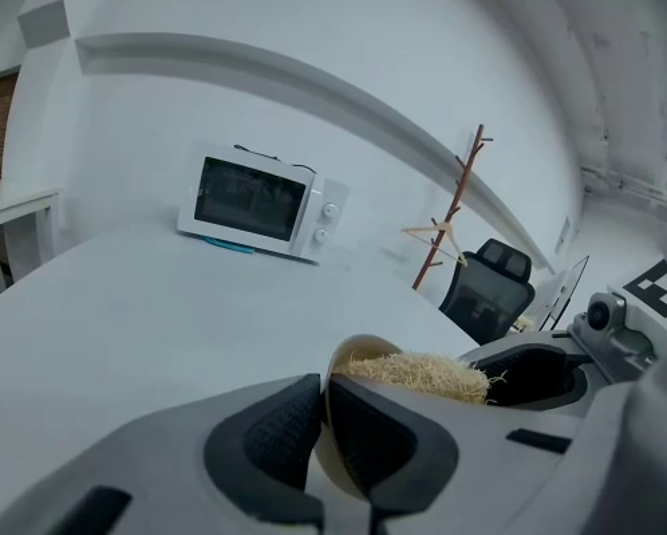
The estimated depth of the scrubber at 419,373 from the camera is 9.2 cm.
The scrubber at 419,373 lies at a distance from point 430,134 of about 119.6 cm.
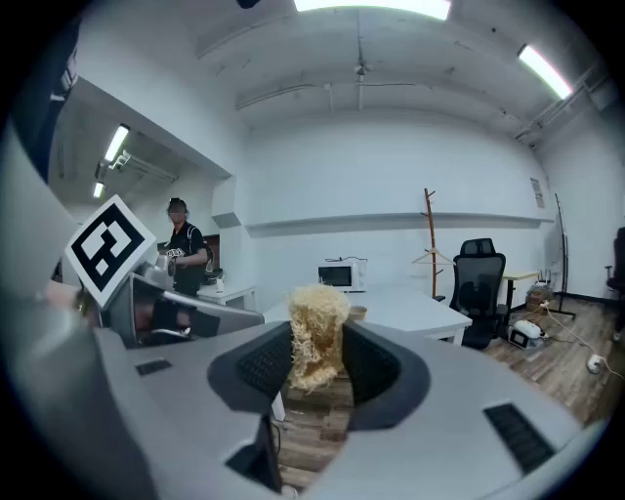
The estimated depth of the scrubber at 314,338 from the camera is 10.1 cm.
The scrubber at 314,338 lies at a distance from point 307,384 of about 4.5 cm.
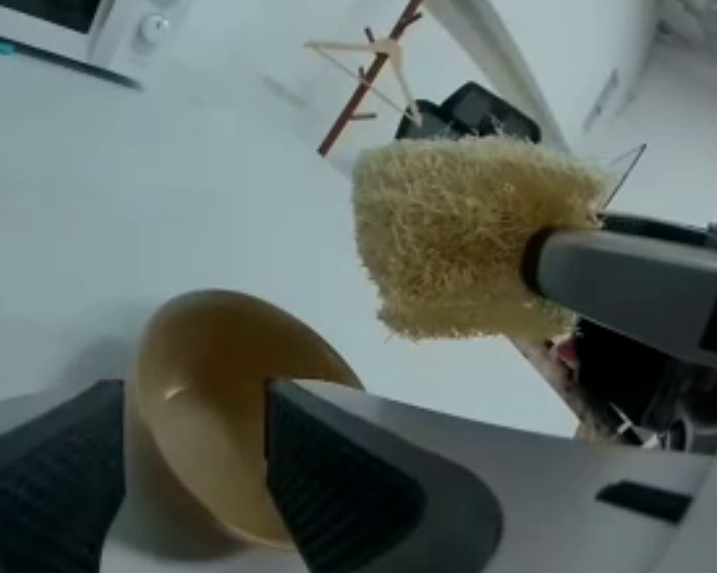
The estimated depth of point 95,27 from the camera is 34.2 cm.
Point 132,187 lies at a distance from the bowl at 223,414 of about 20.7 cm.
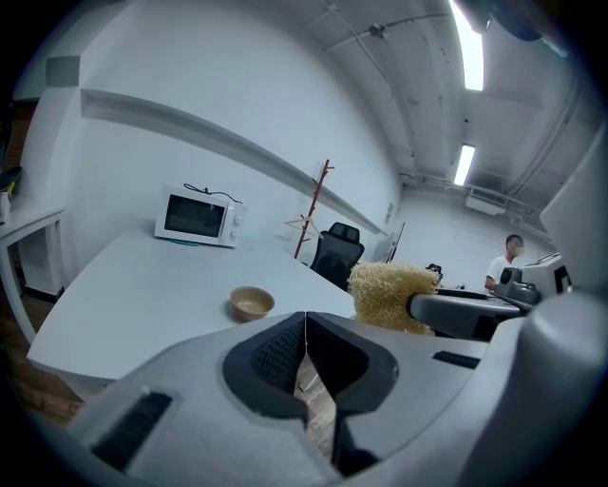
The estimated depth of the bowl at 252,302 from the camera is 37.4 cm.
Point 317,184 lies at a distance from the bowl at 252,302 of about 129.9 cm.
